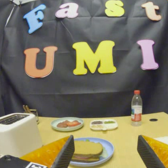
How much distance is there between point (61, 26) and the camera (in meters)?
1.080

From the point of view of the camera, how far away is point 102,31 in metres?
1.033

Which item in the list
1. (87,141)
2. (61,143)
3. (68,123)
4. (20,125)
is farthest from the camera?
(68,123)

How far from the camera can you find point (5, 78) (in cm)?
108.1

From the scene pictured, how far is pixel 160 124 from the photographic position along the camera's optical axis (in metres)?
0.589

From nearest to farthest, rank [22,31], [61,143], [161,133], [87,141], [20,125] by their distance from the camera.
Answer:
[61,143] → [20,125] → [87,141] → [161,133] → [22,31]

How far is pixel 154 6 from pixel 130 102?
115.3 cm

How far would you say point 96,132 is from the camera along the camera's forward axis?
0.622 m

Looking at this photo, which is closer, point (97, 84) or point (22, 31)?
point (97, 84)

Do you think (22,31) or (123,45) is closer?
(123,45)

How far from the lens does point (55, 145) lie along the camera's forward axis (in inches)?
4.76

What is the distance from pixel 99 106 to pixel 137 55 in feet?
1.931

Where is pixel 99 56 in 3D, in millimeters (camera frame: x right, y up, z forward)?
(121, 265, 1038)

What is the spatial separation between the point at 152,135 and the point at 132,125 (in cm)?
17.8

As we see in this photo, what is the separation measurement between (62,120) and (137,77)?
696 millimetres

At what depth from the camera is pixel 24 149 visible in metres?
0.326

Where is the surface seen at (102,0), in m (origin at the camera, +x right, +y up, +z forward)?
(0.132, 0.971, 1.025)

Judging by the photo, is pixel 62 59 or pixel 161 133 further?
pixel 62 59

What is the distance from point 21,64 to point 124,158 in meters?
1.150

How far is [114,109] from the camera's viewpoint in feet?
3.322

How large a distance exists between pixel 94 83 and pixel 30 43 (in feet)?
2.505

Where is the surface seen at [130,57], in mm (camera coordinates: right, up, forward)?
(386, 254, 999)

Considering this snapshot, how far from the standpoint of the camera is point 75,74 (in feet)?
3.473
